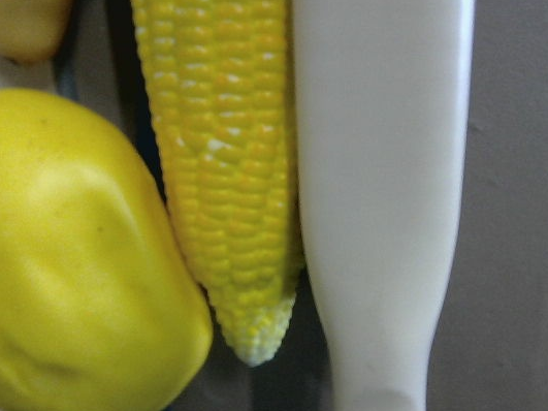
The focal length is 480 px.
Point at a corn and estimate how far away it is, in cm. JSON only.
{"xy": [210, 18], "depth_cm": 10.8}
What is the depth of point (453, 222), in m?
0.12
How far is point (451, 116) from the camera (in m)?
0.11
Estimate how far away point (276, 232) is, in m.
0.13
